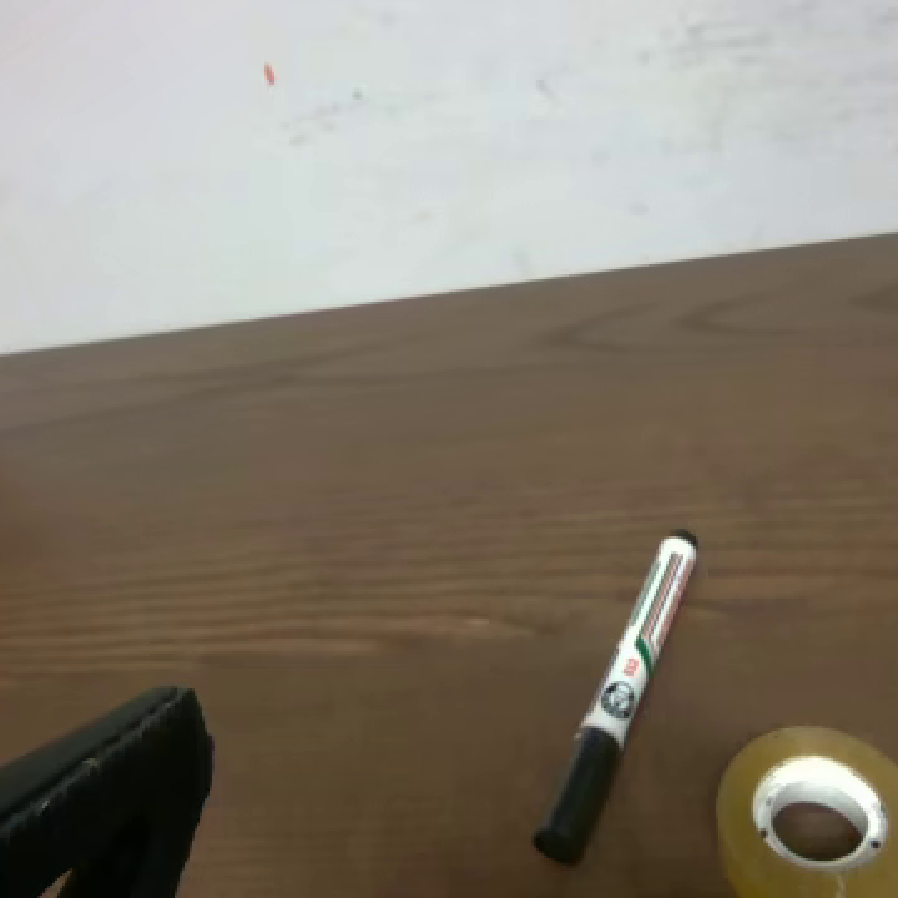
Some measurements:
Could a small leftward step, from the camera's view, help line the gripper up with the tape roll?
=> No
To set a sponge in the opposite half of the image from the tape roll, should the robot put it in the left or right half?
=> Left
